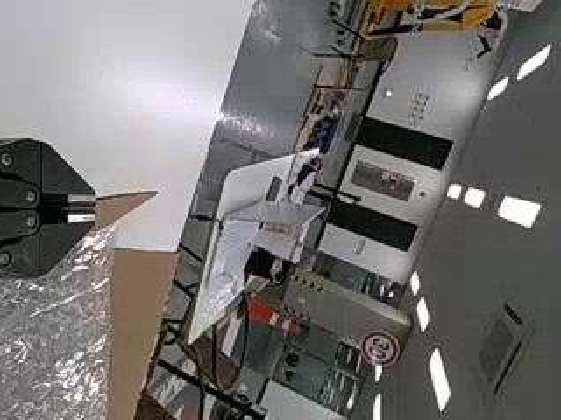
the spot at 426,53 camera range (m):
9.5
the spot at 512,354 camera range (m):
3.6
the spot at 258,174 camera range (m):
1.3
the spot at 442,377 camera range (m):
5.1
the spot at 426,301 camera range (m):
7.5
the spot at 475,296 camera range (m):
5.1
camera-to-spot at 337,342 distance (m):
11.4
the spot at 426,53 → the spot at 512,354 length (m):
8.0
